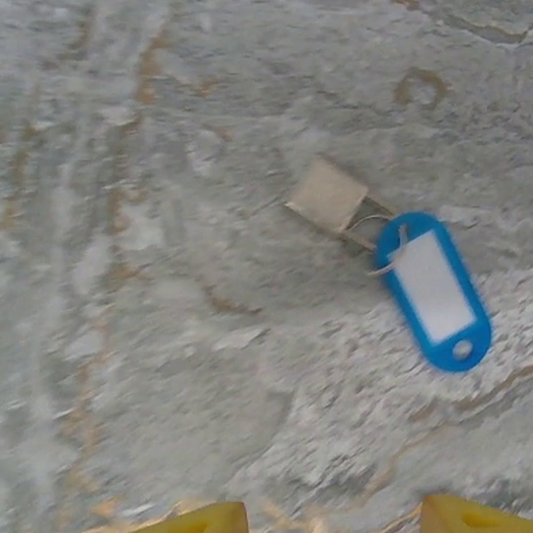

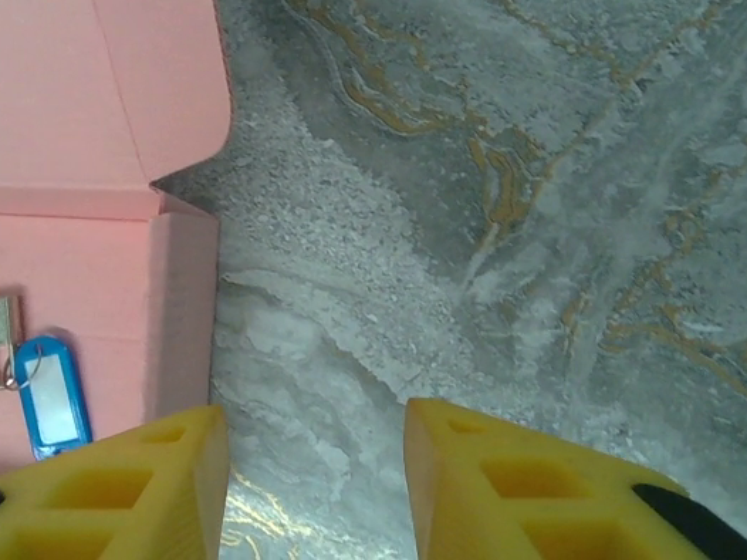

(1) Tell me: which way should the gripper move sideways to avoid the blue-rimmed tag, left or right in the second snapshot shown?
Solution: Right
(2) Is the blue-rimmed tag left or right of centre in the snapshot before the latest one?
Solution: Right
